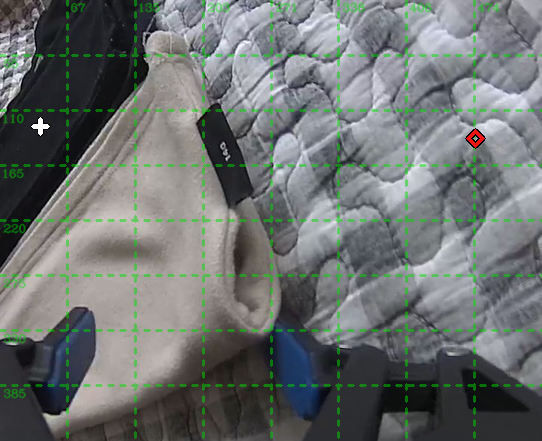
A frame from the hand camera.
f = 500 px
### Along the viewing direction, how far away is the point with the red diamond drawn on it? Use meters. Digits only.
0.130

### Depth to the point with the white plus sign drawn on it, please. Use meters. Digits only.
0.310

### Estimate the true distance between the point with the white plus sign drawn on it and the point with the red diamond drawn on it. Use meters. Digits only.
0.283

